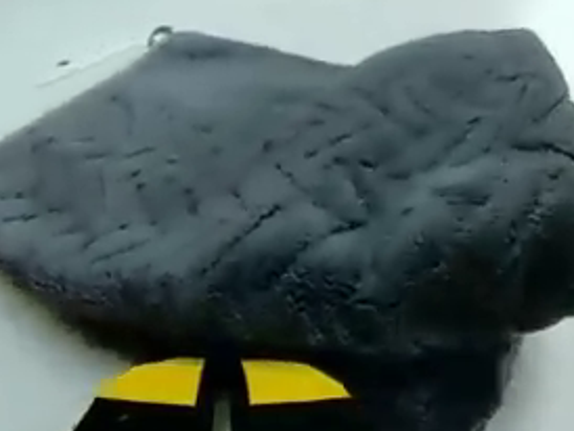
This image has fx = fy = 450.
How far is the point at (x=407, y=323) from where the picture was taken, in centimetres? The scene depth at the point at (x=407, y=323) is 10.2 centimeters.
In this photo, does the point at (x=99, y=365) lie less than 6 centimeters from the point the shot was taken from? no
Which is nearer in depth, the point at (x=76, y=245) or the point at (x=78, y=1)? Of the point at (x=76, y=245) and the point at (x=78, y=1), the camera is closer to the point at (x=76, y=245).
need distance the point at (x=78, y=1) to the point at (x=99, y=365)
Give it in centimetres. Measured in 3D, the distance from the point at (x=78, y=1) to the point at (x=99, y=365) is 47.7 centimeters.
